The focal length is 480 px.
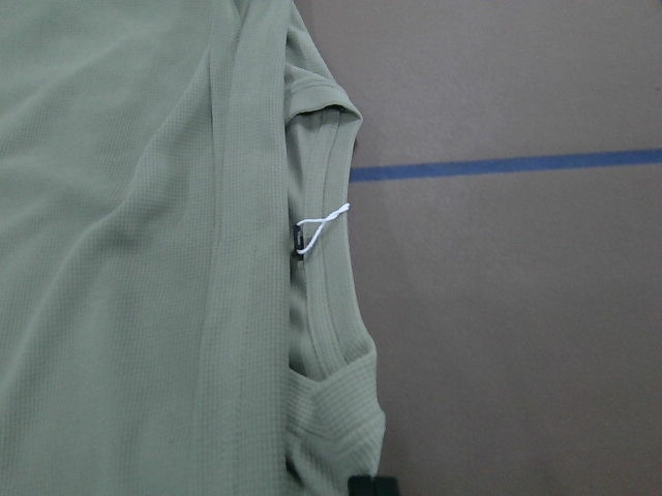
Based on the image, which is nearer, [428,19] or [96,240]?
[96,240]

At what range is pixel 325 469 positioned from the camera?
18.3cm

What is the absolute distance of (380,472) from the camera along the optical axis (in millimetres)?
215

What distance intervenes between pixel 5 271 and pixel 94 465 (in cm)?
11.7

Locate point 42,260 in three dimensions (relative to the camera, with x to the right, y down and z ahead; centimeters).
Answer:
(-15.8, 0.8, 26.1)

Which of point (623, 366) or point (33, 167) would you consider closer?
point (623, 366)

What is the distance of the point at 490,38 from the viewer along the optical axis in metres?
0.332

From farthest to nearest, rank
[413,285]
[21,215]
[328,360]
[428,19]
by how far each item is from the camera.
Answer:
1. [428,19]
2. [21,215]
3. [413,285]
4. [328,360]

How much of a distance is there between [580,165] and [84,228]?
0.289 metres

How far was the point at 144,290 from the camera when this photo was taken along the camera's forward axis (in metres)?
0.250

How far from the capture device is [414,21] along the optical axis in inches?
13.44

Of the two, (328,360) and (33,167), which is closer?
(328,360)

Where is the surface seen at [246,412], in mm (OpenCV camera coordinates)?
(-36, 69, 199)

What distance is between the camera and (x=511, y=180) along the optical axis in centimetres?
28.1

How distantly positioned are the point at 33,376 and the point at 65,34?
0.828ft

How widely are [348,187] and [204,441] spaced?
15.2 cm

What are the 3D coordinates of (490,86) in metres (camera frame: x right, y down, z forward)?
(0.104, -0.105, 0.313)

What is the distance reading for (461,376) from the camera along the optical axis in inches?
9.15

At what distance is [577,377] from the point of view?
231mm

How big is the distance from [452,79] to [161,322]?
236 mm

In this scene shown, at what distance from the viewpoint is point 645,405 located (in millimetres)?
224

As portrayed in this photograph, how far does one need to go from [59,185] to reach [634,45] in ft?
1.255

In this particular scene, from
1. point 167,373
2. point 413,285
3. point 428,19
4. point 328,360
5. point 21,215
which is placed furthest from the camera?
point 428,19
